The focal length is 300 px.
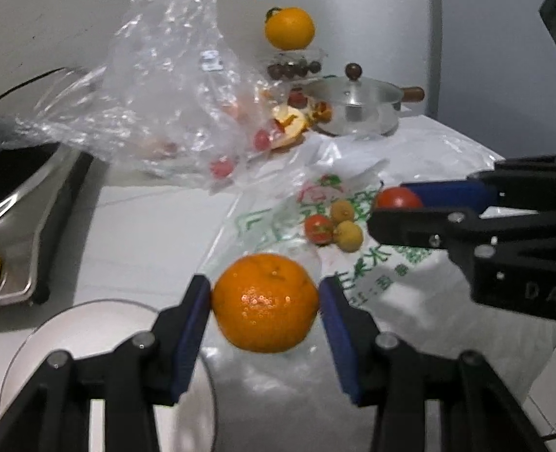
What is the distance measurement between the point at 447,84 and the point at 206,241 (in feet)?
2.107

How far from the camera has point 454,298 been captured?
21.2 cm

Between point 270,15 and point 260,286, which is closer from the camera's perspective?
point 260,286

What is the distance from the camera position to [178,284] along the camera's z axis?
251 mm

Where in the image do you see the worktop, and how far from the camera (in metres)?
(128, 231), 0.312 metres

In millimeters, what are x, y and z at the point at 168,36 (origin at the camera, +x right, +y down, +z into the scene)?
(-123, -215, 274)

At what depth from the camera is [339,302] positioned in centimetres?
10.3

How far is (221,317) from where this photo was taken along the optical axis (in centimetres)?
11.1

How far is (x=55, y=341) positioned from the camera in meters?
0.175

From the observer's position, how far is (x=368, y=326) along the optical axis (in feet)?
0.293

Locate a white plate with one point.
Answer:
(70, 324)

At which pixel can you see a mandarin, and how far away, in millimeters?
[265, 302], 107 millimeters

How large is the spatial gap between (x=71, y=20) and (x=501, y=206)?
69.7cm

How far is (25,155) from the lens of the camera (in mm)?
286

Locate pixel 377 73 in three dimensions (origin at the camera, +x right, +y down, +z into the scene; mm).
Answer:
(287, -424, 730)

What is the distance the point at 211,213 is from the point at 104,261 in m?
0.132

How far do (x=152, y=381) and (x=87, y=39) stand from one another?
63.6 cm

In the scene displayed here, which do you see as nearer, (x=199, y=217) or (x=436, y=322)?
(x=436, y=322)

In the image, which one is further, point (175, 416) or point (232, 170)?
point (232, 170)

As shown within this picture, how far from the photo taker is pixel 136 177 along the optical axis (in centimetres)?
40.6
